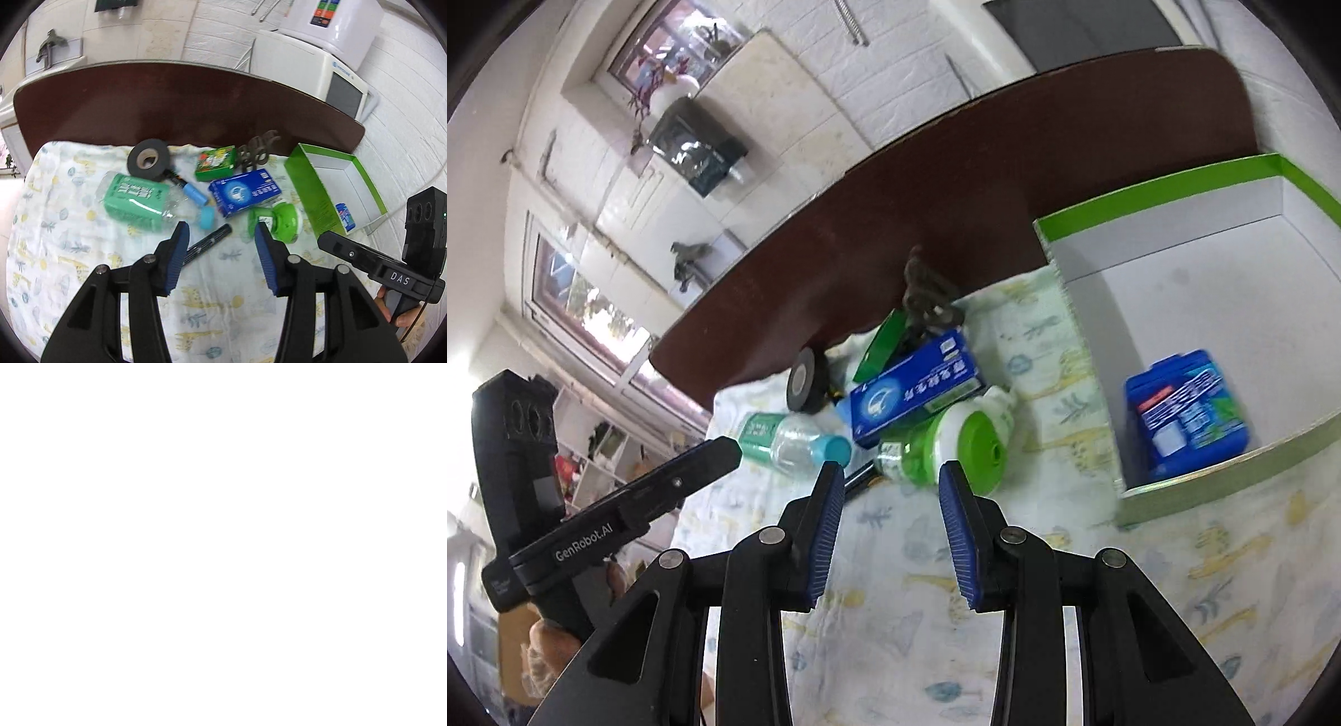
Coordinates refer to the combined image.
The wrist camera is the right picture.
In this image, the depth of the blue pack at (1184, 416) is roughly 10.6 centimetres.
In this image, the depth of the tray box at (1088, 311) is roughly 22.6 centimetres.
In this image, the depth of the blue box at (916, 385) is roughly 24.7 centimetres.
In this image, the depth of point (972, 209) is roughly 23.4 centimetres.
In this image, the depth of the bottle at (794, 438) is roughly 28.4 centimetres.
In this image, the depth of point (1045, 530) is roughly 16.8 centimetres.
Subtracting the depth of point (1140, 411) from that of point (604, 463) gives 141.4 centimetres.
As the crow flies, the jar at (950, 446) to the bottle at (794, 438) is 15.9 centimetres.
